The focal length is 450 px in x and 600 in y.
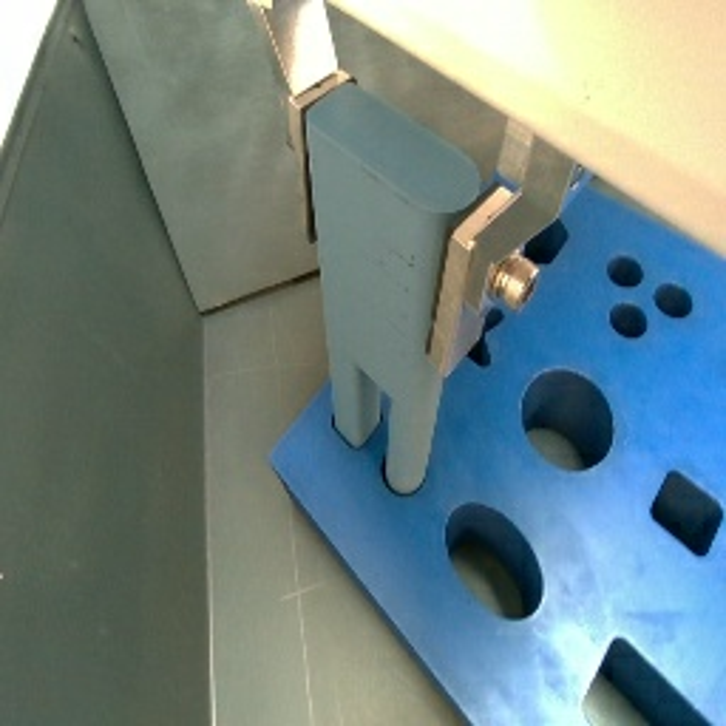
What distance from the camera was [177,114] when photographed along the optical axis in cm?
32.3

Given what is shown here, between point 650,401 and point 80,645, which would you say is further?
point 650,401

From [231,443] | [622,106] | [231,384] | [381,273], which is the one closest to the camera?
[622,106]

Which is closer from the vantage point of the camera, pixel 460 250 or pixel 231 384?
pixel 460 250

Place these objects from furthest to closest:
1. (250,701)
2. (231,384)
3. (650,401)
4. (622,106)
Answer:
(231,384) > (250,701) > (650,401) > (622,106)

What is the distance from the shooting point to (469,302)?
11.6cm

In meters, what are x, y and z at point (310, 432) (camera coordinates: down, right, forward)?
(0.027, -0.023, 0.237)

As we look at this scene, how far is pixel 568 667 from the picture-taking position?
174 mm

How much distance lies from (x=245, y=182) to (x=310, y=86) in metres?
0.214

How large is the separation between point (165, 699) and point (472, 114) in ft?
1.121

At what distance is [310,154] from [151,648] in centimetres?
19.3

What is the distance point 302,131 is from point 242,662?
8.25 inches

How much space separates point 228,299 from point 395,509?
8.02 inches

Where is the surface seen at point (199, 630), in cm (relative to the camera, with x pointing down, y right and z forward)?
(11.1, -8.6, 24.6)

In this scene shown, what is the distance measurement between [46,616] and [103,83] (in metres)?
0.269

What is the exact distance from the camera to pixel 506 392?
0.745 feet

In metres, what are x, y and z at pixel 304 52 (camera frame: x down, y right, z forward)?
(-0.069, -0.014, 0.129)

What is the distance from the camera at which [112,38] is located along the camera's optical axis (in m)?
0.313

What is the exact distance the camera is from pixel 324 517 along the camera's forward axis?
215 millimetres

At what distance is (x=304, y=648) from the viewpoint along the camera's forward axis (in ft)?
0.784

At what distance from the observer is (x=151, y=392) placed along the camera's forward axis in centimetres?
27.3

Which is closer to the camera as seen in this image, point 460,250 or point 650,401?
point 460,250

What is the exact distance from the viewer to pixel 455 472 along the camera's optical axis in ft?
0.705
